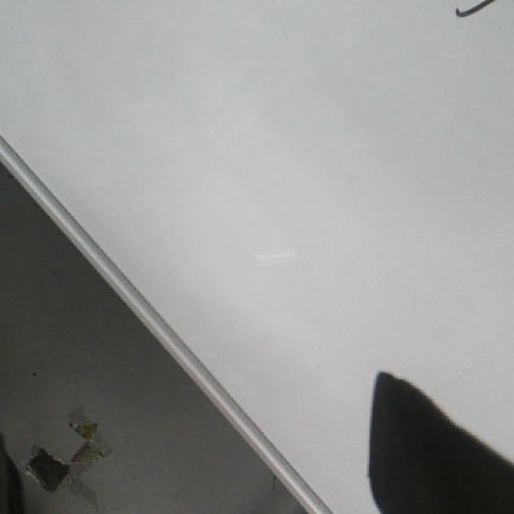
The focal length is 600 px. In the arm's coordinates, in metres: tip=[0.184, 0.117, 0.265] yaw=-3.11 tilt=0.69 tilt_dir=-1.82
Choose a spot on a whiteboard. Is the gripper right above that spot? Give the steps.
Whiteboard: pixel (281, 147)
Spot straight below the gripper: (66, 468)
Error right in the image ≈ 0.095 m
Error up in the image ≈ 0.172 m
Image right, in the arm's axes = (cos(yaw), sin(yaw)) = (cos(-3.11), sin(-3.11)) = (-1.000, -0.032)
Image up, in the arm's axes = (-sin(yaw), cos(yaw)) = (0.032, -1.000)
Move = error right * image right + error up * image up = 0.095 * (-1.000, -0.032) + 0.172 * (0.032, -1.000) = (-0.089, -0.175) m
Target = tip + move = (0.184, 0.117) + (-0.089, -0.175) = (0.095, -0.058) m
Distance to move = sqrt((-0.089)^2 + (-0.175)^2) = 0.196 m
Lined up (within 0.02 m)? 0.196 >= 0.02, so no
